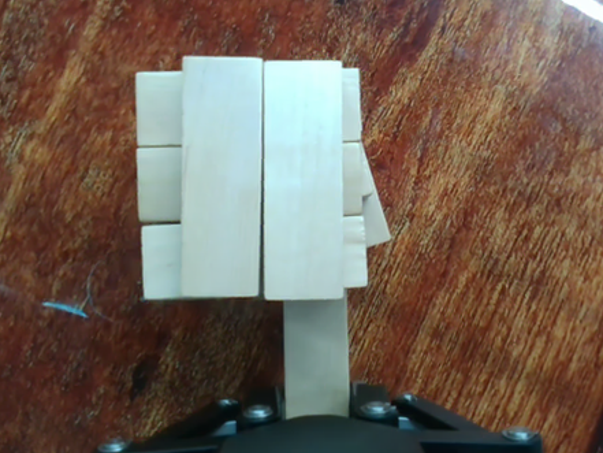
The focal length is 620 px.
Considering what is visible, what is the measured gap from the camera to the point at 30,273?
0.974ft

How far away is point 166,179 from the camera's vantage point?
17.0cm

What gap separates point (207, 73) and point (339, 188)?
0.152ft

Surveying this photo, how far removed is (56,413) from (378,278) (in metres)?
0.163

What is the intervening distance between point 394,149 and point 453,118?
0.033m

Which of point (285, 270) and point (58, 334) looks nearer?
point (285, 270)

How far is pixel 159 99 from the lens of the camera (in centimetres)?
17.1

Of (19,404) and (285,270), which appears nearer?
(285,270)

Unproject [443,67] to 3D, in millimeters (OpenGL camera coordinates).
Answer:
(70, 78, -300)

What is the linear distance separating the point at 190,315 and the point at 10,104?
0.431 ft

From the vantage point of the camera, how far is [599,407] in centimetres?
29.3

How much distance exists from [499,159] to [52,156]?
215 mm

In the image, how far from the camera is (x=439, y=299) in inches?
11.66

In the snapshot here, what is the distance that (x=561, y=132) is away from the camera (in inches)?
11.75

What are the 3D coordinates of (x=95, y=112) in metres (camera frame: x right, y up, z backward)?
(-0.098, 0.054, -0.300)

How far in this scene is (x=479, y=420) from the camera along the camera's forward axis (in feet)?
0.964

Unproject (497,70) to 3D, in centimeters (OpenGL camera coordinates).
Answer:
(9.6, 7.7, -30.0)

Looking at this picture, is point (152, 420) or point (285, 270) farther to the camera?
point (152, 420)

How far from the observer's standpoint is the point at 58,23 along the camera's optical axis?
301mm

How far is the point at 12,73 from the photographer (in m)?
0.300

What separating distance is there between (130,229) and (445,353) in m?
0.162
